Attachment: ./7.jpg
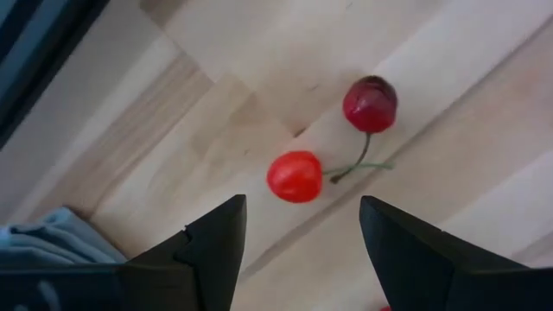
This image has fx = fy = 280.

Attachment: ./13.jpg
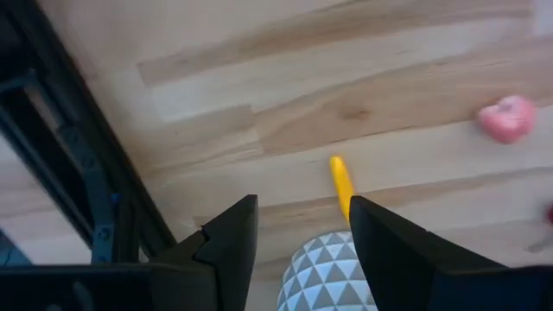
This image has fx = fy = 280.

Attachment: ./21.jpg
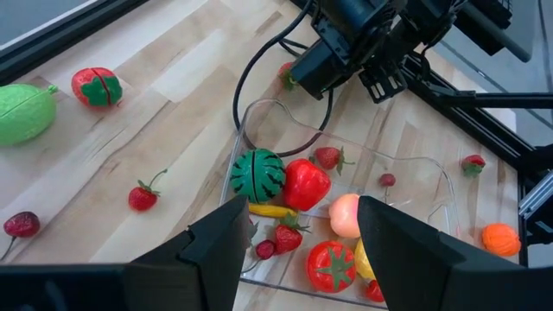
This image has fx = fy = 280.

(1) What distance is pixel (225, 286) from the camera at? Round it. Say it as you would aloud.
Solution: Three inches
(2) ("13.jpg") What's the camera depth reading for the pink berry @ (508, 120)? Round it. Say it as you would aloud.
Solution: Six inches
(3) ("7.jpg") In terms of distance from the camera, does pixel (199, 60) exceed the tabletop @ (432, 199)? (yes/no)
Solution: No
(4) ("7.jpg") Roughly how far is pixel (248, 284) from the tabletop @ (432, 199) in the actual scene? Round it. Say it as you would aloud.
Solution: Four inches
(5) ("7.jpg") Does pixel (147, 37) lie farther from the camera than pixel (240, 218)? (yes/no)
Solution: Yes
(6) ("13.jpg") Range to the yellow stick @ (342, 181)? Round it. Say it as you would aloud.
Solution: Eight inches
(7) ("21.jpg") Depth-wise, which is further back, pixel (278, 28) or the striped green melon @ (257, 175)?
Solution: Pixel (278, 28)
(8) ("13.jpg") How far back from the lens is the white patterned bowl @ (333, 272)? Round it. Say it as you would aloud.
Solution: Eight inches
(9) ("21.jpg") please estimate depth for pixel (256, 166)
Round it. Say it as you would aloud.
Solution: Eleven inches
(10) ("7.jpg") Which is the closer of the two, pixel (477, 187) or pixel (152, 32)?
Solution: Pixel (152, 32)
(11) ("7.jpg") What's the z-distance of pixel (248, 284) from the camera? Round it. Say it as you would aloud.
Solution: Six inches
